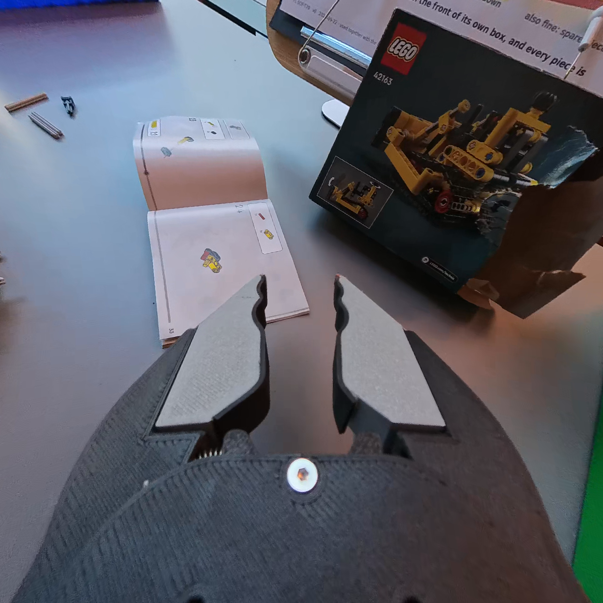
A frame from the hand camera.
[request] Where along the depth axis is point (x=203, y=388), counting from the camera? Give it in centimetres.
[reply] 7.2 centimetres
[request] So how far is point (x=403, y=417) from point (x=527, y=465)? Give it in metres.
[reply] 0.169 metres
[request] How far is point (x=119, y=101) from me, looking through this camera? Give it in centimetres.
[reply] 27.4 centimetres
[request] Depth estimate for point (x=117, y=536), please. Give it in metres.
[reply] 0.042 metres
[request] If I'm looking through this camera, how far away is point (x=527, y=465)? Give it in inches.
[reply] 6.3 inches
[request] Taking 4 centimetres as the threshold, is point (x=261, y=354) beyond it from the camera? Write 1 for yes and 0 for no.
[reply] 1
